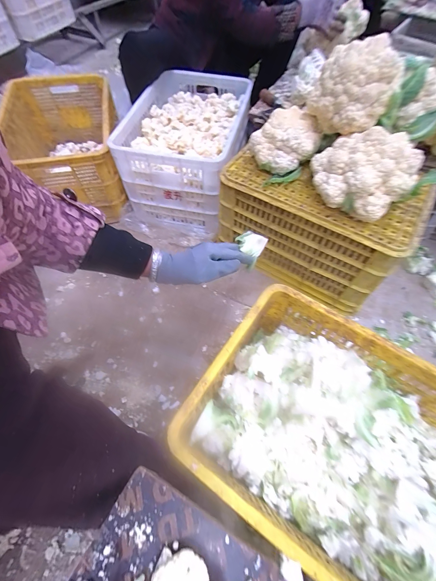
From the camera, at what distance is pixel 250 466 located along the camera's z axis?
19.33 inches

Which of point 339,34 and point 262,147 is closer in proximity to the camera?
point 262,147

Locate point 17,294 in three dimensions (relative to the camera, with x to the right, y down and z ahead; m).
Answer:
(-0.280, 0.006, 0.370)

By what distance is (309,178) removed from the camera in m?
0.718

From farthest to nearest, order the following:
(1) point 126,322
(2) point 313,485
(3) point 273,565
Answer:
(1) point 126,322 > (2) point 313,485 > (3) point 273,565

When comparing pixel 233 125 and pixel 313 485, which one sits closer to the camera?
pixel 313 485

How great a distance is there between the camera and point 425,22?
5.232 feet

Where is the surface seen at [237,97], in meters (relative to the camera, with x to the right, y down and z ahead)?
(0.072, -0.734, 1.014)

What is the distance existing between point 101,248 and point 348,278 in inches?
24.33

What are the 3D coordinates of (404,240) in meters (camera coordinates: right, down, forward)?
(0.428, -0.116, 0.606)

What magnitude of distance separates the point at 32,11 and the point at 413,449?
226.9 centimetres

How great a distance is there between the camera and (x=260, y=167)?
0.715 m

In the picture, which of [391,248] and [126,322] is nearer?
[391,248]

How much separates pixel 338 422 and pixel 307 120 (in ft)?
2.307

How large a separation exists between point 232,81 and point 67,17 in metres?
1.197

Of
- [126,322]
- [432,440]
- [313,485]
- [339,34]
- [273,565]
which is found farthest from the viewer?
[339,34]

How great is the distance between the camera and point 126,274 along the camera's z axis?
1.495 ft

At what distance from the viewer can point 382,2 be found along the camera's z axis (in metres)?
1.475

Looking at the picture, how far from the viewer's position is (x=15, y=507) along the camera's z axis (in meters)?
0.227

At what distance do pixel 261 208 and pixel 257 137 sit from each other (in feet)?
0.592

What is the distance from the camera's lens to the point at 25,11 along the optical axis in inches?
51.31

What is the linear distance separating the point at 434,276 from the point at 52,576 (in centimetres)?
127.6

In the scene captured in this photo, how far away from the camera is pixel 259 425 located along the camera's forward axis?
532mm
